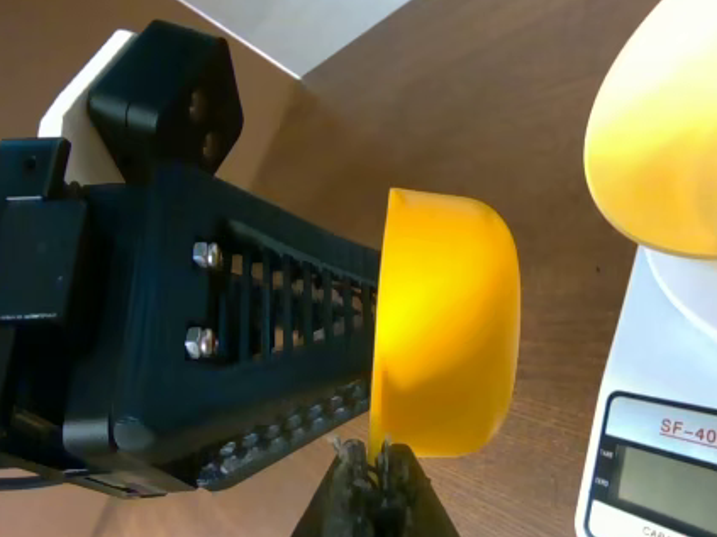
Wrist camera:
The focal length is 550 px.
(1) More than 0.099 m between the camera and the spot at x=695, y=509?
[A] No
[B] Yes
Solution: [B]
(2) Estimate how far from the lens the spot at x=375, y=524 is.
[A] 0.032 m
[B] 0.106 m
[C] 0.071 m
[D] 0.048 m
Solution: [C]
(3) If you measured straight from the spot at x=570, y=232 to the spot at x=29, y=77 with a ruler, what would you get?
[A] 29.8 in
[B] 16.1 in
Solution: [A]
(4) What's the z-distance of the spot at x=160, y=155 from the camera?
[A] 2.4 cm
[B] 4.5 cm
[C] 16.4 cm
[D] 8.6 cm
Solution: [C]
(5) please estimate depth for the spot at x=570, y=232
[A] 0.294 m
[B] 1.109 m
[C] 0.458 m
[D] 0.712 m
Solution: [A]
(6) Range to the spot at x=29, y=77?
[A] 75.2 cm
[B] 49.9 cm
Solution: [A]
